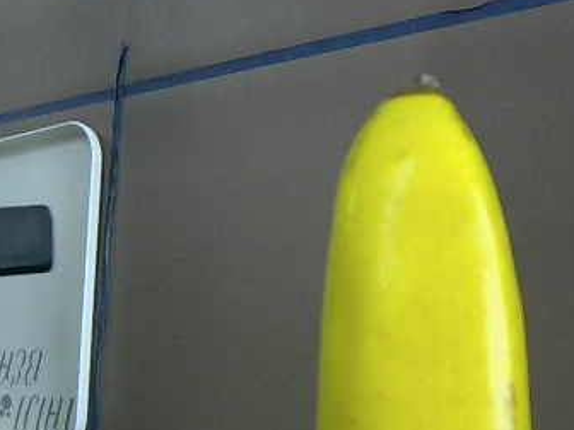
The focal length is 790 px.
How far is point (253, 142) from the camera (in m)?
0.541
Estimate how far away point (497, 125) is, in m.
0.441
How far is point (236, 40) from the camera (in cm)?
56.1
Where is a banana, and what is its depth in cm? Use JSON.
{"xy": [424, 425], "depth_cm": 12.1}
